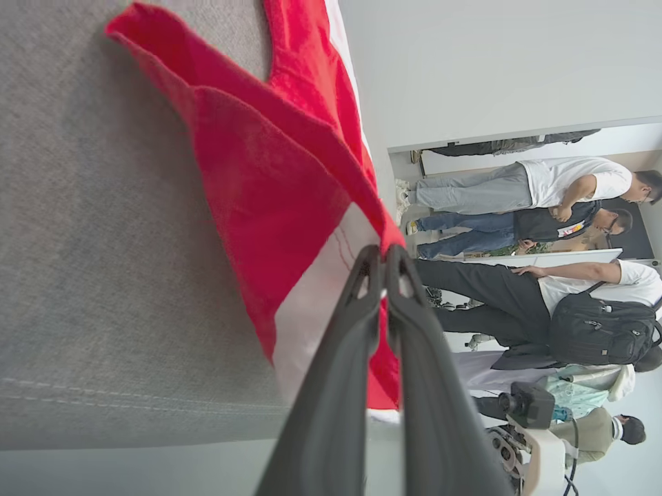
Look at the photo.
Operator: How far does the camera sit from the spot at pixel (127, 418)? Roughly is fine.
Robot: I'd estimate 18 cm.
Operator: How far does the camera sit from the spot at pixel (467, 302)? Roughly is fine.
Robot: I'd estimate 181 cm.
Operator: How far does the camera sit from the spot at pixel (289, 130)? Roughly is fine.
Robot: I'd estimate 13 cm.
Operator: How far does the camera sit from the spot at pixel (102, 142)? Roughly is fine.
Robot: I'd estimate 14 cm.
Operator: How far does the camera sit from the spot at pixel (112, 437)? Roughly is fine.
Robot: I'd estimate 17 cm.
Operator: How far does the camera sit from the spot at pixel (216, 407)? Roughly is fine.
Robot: I'd estimate 23 cm.
